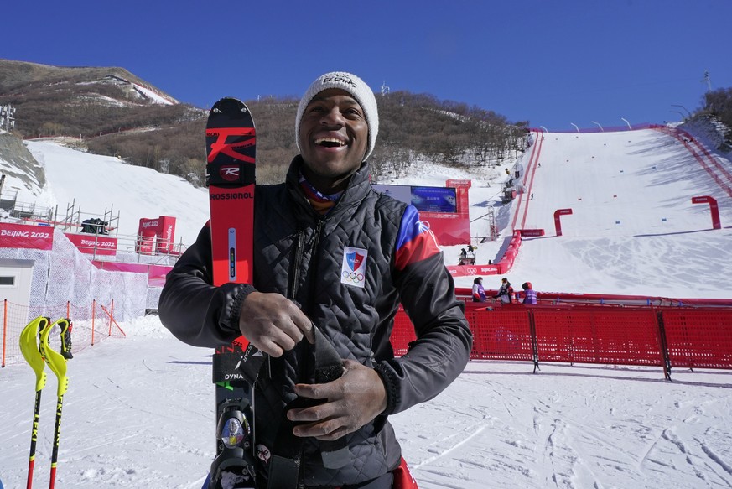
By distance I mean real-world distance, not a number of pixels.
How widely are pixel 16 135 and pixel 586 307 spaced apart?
38.7 m

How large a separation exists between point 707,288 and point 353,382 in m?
19.0

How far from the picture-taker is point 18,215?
70.1 ft

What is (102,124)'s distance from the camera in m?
70.0

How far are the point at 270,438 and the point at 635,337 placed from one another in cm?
911

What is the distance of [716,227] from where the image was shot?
71.8 ft

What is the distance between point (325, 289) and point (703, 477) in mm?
4152

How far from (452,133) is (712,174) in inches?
1907

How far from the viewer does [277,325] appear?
93 cm

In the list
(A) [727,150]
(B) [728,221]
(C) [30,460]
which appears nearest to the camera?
(C) [30,460]

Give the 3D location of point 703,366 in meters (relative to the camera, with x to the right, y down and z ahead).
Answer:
(6.14, 2.21, 7.92)

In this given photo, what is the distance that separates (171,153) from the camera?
2016 inches

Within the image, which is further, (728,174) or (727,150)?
(727,150)

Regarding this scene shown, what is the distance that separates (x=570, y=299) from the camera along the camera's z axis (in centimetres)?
1505

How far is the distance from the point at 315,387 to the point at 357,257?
1.70 ft

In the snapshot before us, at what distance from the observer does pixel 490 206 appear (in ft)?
130

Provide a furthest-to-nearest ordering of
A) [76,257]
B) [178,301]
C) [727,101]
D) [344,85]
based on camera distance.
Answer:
[727,101], [76,257], [344,85], [178,301]

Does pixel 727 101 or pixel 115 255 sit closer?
pixel 115 255

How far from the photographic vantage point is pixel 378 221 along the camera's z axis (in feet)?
4.68

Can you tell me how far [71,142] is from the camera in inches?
2126

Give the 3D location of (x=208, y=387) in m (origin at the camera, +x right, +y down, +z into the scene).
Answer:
(-2.40, 2.19, 6.63)

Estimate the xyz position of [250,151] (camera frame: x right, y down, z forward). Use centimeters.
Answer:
(-45, -36, 169)

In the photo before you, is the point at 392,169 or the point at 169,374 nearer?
the point at 169,374
